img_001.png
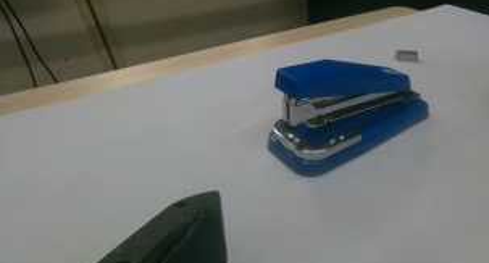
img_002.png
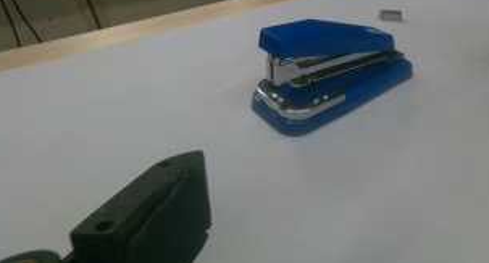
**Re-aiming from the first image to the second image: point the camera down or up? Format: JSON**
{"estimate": "down"}

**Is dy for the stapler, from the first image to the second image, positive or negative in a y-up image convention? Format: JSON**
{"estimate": "positive"}

